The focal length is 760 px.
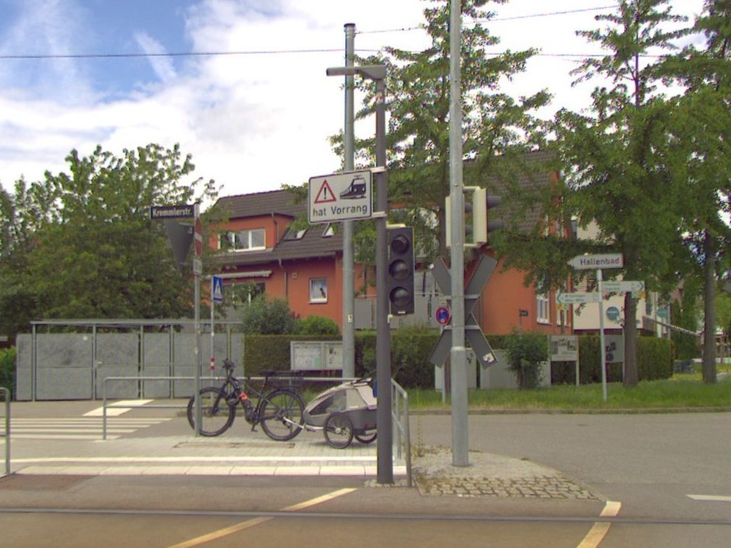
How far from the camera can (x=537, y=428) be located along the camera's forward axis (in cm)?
1346

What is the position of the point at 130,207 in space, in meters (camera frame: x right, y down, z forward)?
(-8.75, -2.39, 27.67)

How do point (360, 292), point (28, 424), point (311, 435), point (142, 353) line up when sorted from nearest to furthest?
point (311, 435), point (28, 424), point (142, 353), point (360, 292)

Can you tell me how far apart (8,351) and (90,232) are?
513 centimetres

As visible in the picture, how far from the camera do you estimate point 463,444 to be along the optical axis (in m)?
10.3

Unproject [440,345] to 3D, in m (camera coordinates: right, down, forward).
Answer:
(0.84, 0.81, 9.03)

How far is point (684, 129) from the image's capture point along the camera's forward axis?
2047cm

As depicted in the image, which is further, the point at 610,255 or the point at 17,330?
the point at 17,330

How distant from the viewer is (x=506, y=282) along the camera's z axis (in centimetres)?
3134

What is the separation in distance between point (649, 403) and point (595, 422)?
4.90m

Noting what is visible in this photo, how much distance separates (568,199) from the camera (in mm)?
18710

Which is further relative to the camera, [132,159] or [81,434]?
[132,159]

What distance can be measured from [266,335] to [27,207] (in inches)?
448

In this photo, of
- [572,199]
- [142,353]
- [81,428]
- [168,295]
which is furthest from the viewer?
[168,295]

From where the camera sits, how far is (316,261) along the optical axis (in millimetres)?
36518

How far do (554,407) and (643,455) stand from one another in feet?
25.5

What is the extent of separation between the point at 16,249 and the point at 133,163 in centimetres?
566

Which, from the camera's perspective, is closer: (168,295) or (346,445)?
(346,445)

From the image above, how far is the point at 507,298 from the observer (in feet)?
103

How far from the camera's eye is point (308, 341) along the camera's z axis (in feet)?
73.7

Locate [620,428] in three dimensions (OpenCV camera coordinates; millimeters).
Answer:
(4235, 2536, 13416)

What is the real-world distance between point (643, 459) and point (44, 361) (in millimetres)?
16208

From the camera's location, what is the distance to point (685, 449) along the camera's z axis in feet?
35.0
